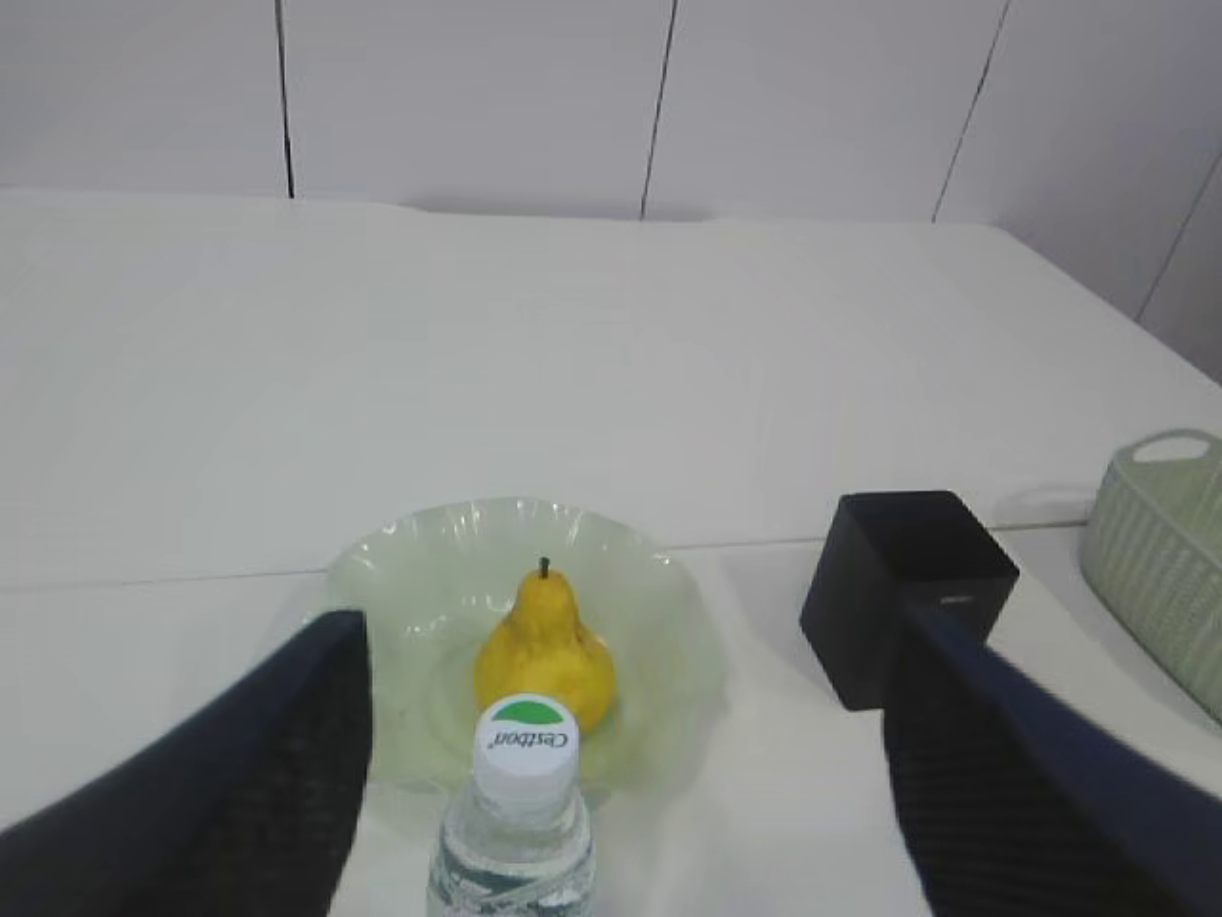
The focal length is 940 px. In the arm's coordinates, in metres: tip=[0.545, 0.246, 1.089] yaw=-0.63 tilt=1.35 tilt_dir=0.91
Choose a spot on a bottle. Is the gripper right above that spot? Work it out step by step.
Bottle: at (516, 845)
Where the gripper would land: below the image
Gap right in the image ≈ -0.003 m
Gap up in the image ≈ 0.088 m
Image right, in the arm's axes = (cos(yaw), sin(yaw)) = (cos(-0.63), sin(-0.63)) = (0.808, -0.589)
Image up, in the arm's axes = (-sin(yaw), cos(yaw)) = (0.589, 0.808)
Move = gap right × image right + gap up × image up = -0.003 × (0.808, -0.589) + 0.088 × (0.589, 0.808) = (0.049, 0.073) m
Target = tip + move = (0.545, 0.246) + (0.049, 0.073) = (0.594, 0.319) m
Distance to move = √(0.049² + 0.073²) = 0.088 m
Lined up (within 0.02 m)? 0.088 ≥ 0.02, so no
